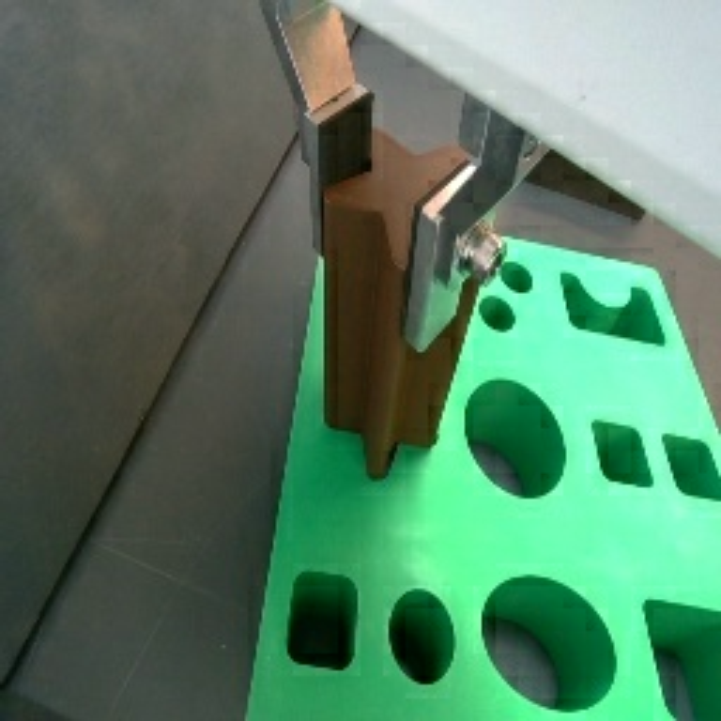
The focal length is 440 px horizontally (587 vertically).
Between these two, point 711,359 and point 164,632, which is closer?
point 164,632

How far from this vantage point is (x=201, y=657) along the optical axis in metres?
0.208

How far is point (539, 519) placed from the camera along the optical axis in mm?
204

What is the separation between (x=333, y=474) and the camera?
0.667ft

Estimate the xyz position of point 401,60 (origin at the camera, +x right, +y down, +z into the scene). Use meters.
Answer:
(0.058, -0.266, 0.512)

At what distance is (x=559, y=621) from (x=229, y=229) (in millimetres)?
280

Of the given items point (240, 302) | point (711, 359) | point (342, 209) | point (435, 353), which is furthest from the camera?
point (711, 359)

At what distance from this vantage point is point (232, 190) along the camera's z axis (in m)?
0.336

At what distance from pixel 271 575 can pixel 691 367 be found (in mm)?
256

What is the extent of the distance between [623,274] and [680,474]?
0.103m

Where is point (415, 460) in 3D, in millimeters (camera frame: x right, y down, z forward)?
(30, 35, 211)

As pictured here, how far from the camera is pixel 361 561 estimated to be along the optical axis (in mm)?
186

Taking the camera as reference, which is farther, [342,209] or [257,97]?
[257,97]

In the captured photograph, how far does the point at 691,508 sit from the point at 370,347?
17.6cm

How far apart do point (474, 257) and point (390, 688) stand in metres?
0.126

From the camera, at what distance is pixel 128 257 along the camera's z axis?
26.3cm

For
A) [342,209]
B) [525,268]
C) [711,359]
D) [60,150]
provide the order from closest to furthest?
[342,209] < [60,150] < [525,268] < [711,359]

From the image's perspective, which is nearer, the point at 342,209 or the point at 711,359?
the point at 342,209

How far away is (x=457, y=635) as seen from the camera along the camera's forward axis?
17.6 centimetres

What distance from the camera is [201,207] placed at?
311mm

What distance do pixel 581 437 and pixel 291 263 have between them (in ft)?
0.708

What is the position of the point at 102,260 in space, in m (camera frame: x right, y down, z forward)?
(-0.142, -0.044, 0.250)

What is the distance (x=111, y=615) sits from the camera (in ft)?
0.695
